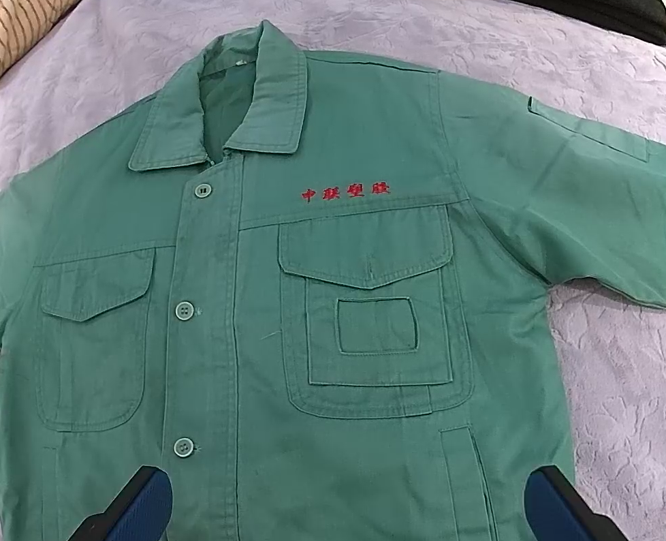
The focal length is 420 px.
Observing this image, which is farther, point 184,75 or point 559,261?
point 184,75

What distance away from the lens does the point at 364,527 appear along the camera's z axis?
24.1 centimetres

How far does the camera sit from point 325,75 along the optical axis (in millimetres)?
367

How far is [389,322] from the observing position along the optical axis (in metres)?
0.287

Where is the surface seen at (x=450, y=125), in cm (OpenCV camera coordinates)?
(9.4, -12.4, 32.8)

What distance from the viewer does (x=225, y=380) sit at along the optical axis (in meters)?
0.286

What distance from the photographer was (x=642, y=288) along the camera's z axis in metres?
0.260

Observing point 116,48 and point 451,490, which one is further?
point 116,48

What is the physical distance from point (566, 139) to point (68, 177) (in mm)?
507

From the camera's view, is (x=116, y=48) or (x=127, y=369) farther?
(x=116, y=48)

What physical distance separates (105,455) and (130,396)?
5.8cm

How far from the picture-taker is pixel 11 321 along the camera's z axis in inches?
14.02

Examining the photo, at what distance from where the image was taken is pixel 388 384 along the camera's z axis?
0.273m

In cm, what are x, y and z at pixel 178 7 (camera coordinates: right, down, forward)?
(-21.1, -37.4, 47.5)

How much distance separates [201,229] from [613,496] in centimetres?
37.5

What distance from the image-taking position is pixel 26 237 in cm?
39.1

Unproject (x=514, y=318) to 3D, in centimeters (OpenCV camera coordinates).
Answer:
(12.4, 3.0, 27.0)

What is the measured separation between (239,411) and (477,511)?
0.585 feet

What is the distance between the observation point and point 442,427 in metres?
0.257

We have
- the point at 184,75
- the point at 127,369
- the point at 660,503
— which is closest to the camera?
the point at 660,503

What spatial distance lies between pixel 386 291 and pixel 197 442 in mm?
175

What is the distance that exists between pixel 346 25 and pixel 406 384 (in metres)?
0.370

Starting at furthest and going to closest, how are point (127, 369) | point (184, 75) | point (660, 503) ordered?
point (184, 75) → point (127, 369) → point (660, 503)
